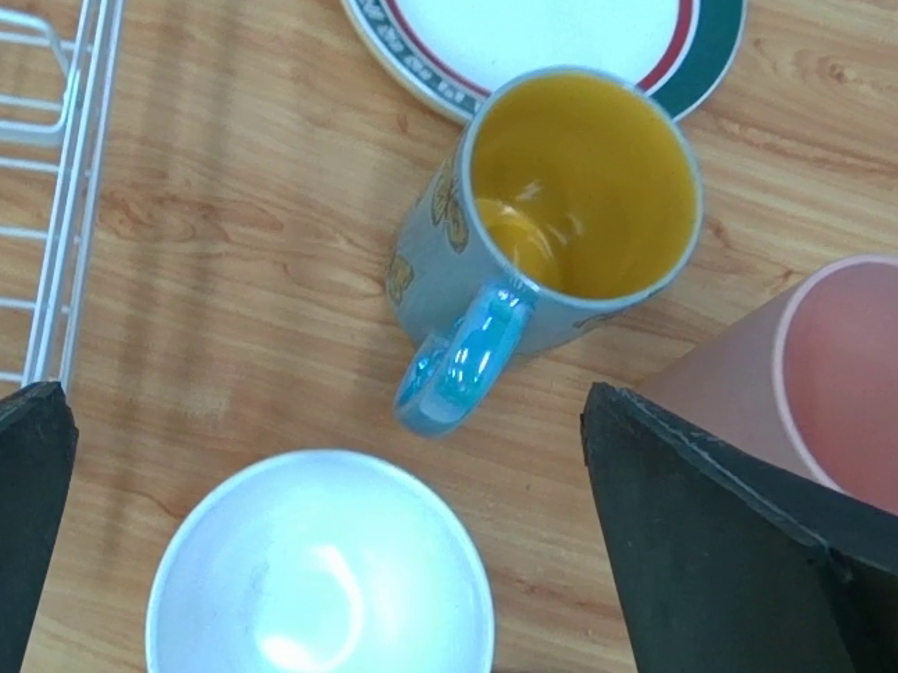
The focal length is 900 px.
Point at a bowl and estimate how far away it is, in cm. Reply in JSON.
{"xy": [322, 595], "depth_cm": 34.5}
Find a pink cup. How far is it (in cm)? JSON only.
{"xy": [852, 383], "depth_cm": 34.3}
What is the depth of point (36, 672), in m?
0.329
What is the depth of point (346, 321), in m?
0.386
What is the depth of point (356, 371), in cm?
38.1
